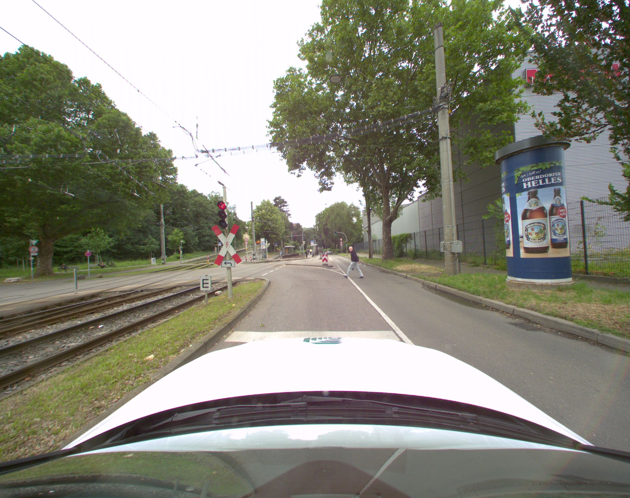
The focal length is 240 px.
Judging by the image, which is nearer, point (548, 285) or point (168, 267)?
point (548, 285)

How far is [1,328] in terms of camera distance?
19.2 feet

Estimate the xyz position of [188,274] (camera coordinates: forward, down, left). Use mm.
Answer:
(20239, 2303, 11220)

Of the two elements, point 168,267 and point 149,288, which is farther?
point 168,267

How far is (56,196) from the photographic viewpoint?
20.9 meters

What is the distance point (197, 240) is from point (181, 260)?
69.1ft

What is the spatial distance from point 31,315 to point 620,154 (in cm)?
1490

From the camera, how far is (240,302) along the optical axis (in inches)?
261

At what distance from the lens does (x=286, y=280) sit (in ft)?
40.0

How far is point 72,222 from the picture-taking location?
93.9 feet

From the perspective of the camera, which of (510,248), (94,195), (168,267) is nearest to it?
(510,248)

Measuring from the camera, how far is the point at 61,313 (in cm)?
766

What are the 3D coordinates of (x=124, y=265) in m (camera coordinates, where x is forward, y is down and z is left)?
(39.93, 3.07, 33.09)

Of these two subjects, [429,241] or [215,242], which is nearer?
[429,241]

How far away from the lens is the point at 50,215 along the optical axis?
22386mm

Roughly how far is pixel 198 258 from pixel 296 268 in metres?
42.5

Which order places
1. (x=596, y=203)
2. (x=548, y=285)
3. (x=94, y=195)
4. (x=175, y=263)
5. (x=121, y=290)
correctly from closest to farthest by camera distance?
(x=596, y=203)
(x=548, y=285)
(x=121, y=290)
(x=94, y=195)
(x=175, y=263)

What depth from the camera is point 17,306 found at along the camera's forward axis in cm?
891

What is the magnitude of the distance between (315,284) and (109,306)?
7674mm

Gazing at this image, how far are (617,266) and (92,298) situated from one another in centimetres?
2017

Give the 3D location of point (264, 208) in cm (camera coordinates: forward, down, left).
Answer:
(5892, -965, 1371)

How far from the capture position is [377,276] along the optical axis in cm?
1315

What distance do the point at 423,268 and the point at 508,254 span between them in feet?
22.7
